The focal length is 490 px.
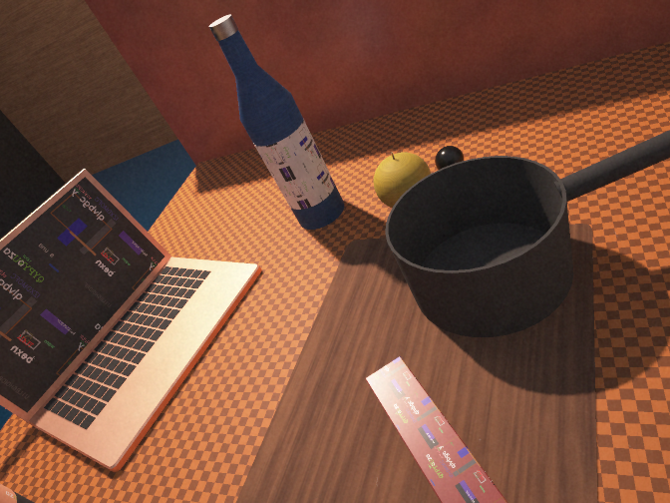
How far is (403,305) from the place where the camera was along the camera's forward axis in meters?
0.55

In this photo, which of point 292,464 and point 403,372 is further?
point 292,464

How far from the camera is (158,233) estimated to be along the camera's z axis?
0.93m

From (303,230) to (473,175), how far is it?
285 millimetres

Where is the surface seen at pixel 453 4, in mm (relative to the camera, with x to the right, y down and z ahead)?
(181, -378, 754)

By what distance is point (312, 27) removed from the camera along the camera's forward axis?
0.83 metres

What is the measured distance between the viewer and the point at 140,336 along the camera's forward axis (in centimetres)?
68.4

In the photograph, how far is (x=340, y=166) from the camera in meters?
0.84

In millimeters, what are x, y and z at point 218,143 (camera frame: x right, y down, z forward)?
(-252, -235, 1058)

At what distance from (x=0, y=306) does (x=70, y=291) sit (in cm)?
8.7

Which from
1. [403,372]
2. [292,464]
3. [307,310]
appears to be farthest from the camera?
[307,310]

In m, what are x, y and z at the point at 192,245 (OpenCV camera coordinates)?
(-0.246, -0.011, 0.842)

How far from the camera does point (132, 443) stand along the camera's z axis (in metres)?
0.54

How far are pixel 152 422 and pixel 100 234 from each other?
12.50 inches

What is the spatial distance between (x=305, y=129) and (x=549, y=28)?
41.3cm

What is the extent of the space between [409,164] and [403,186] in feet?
0.10

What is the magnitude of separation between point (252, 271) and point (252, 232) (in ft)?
0.40

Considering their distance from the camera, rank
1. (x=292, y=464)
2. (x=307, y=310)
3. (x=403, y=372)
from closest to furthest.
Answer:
(x=403, y=372) → (x=292, y=464) → (x=307, y=310)

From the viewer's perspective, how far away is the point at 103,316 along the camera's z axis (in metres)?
0.73

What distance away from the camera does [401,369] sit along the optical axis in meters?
0.43

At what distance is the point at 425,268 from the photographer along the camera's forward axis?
0.44 meters

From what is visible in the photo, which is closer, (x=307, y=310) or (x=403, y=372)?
(x=403, y=372)
